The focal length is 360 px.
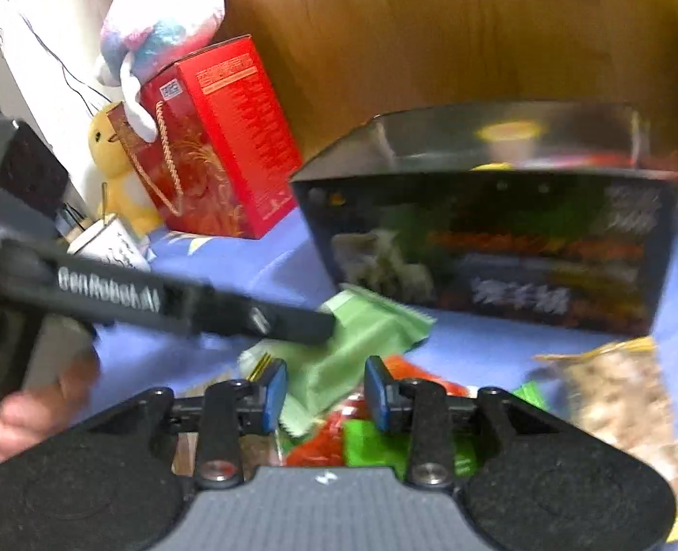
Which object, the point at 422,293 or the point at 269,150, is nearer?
the point at 422,293

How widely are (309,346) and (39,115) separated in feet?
2.406

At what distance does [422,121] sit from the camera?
223mm

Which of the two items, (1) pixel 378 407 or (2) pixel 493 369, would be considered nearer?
(1) pixel 378 407

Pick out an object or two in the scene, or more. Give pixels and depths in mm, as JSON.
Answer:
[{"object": "gift box", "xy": [232, 136], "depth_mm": 306}]

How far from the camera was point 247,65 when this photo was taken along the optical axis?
30.3 centimetres

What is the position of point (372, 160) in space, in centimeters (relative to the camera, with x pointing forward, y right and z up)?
(18.9, 1.9, 6.3)

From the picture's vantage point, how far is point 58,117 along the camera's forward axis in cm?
49.6

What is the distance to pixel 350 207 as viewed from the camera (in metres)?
0.183

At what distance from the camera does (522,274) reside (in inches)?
5.90

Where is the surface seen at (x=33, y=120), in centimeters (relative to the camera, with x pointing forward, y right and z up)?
(45.8, -59.0, 30.7)

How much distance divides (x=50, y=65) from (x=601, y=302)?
2.869 feet

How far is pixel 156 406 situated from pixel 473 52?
31.2cm

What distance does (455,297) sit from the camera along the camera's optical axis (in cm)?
18.1

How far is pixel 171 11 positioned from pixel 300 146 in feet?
0.702

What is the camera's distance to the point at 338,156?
0.683ft

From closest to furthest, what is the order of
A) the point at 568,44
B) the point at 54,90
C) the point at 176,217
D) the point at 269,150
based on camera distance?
1. the point at 568,44
2. the point at 269,150
3. the point at 176,217
4. the point at 54,90

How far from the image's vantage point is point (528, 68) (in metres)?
0.223
